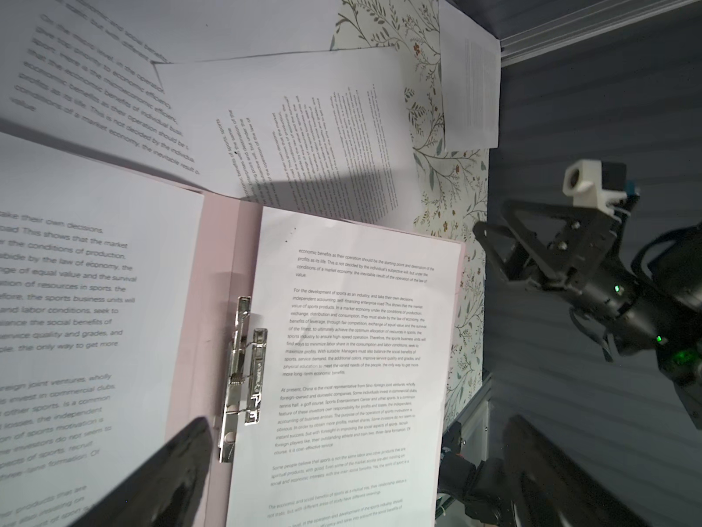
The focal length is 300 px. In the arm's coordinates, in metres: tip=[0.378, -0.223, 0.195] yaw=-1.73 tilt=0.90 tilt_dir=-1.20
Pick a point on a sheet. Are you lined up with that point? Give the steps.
Sheet: at (296, 123)
Where the gripper would land, going straight down: (171, 330)
Offset right in the image ≈ 0.107 m
Offset up in the image ≈ 0.164 m
Image right, in the arm's axes = (cos(yaw), sin(yaw)) = (cos(-1.73), sin(-1.73)) = (-0.159, -0.987)
Image up, in the arm's axes = (-sin(yaw), cos(yaw)) = (0.987, -0.159)
Move = offset right × image right + offset up × image up = 0.107 × (-0.159, -0.987) + 0.164 × (0.987, -0.159) = (0.145, -0.132) m
Target = tip + move = (0.378, -0.223) + (0.145, -0.132) = (0.523, -0.355) m
Distance to move = √(0.145² + (-0.132)²) = 0.196 m
Lined up (within 0.02 m)? 0.196 ≥ 0.02, so no
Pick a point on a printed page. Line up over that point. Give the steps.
Printed page: at (354, 288)
Where the gripper would land, going straight down: (171, 330)
Offset right in the image ≈ 0.137 m
Offset up in the image ≈ 0.020 m
Image right, in the arm's axes = (cos(yaw), sin(yaw)) = (cos(-1.73), sin(-1.73)) = (-0.159, -0.987)
Image up, in the arm's axes = (-sin(yaw), cos(yaw)) = (0.987, -0.159)
Move = offset right × image right + offset up × image up = 0.137 × (-0.159, -0.987) + 0.020 × (0.987, -0.159) = (-0.002, -0.138) m
Target = tip + move = (0.378, -0.223) + (-0.002, -0.138) = (0.376, -0.361) m
Distance to move = √((-0.002)² + (-0.138)²) = 0.138 m
Lined up before moving (within 0.02 m)? 0.138 ≥ 0.02, so no
